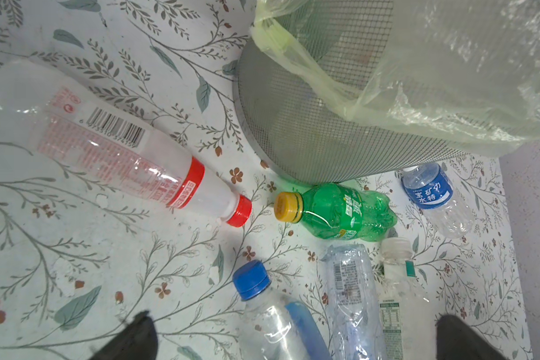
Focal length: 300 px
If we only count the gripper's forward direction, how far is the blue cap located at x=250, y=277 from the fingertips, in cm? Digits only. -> 13
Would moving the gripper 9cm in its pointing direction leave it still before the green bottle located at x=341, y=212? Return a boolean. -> true
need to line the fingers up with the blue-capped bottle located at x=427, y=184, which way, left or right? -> right
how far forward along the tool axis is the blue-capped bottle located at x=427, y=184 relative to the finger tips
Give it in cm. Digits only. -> 33
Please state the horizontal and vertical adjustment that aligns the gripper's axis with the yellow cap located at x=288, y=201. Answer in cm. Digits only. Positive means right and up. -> [-2, -8]
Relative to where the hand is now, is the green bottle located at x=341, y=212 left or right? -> right
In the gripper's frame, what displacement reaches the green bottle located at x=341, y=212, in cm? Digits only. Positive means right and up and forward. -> [4, -10, 21]
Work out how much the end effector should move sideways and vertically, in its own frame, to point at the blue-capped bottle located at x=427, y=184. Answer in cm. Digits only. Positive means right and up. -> [19, -14]
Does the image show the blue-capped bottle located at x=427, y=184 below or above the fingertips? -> above
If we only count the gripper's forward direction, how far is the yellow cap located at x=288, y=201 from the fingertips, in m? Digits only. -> 0.20
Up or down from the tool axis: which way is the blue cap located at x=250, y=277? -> down
